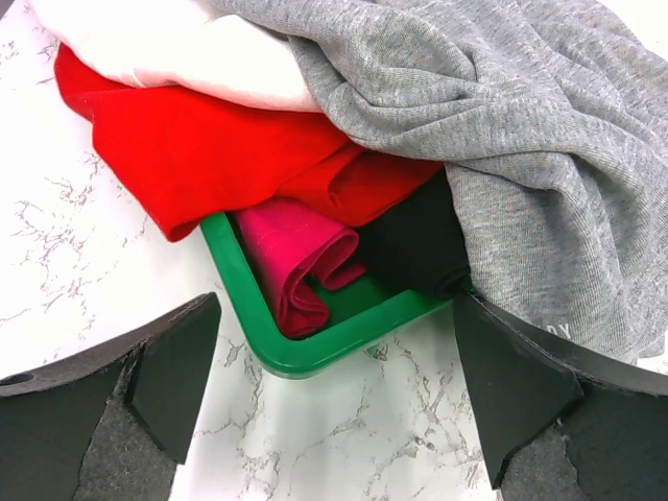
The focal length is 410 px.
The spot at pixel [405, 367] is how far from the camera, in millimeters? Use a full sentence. Relative to the camera, the spot at pixel [405, 367] sits at a depth of 208 mm.
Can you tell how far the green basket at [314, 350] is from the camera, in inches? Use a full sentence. The distance between the lens and the green basket at [314, 350] is 6.0 in.
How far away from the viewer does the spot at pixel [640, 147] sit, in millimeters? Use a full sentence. In this image, the depth of the spot at pixel [640, 147] is roughly 129 mm.
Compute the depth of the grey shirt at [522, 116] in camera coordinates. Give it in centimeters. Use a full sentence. From the viewpoint of this photo, the grey shirt at [522, 116] is 12.5 cm away.
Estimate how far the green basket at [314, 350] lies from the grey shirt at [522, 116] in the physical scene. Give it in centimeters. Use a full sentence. The Euclidean distance from the grey shirt at [522, 116] to the green basket at [314, 350] measures 10.6 cm.
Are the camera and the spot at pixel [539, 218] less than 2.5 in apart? no
